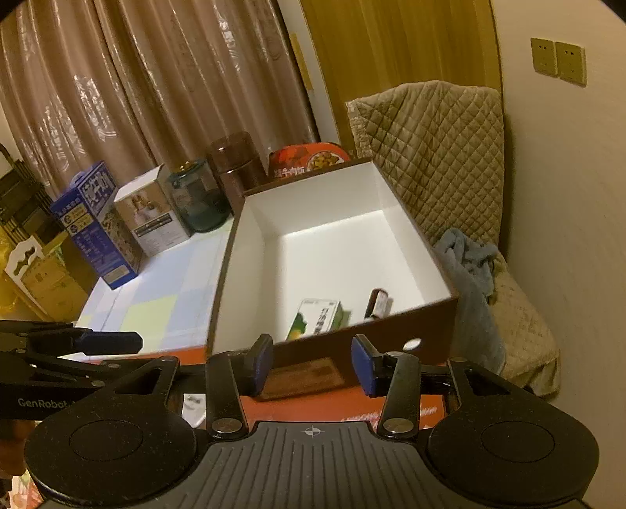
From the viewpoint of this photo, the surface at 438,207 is 0.72 metres away.
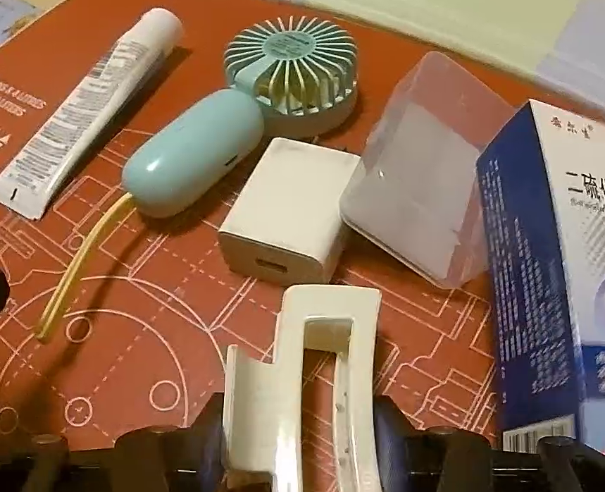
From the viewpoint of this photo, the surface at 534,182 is 0.14 metres away.
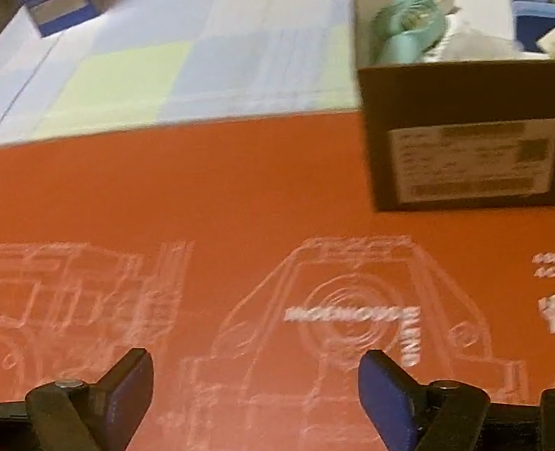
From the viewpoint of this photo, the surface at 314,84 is 0.45 metres away.
